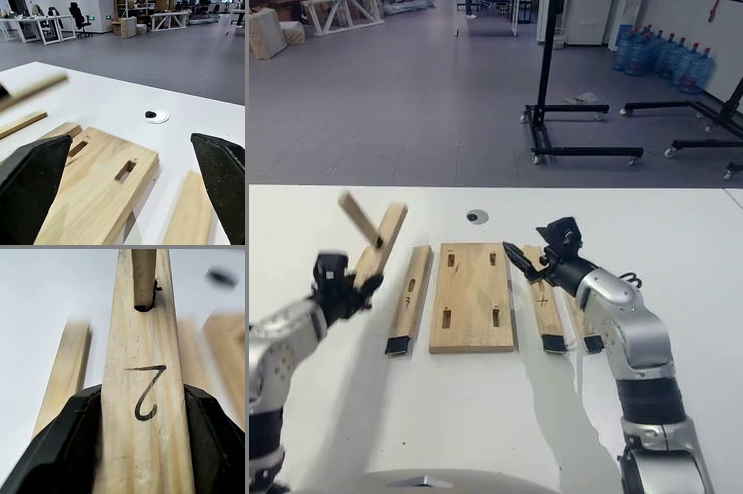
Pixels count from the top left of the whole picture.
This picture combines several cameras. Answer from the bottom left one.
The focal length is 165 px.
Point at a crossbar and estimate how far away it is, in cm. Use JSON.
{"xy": [142, 265], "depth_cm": 7.9}
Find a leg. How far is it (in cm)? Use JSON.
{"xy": [141, 395], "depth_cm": 7.8}
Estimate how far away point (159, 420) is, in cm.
7.3
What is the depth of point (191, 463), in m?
0.070
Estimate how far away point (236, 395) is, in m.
0.180
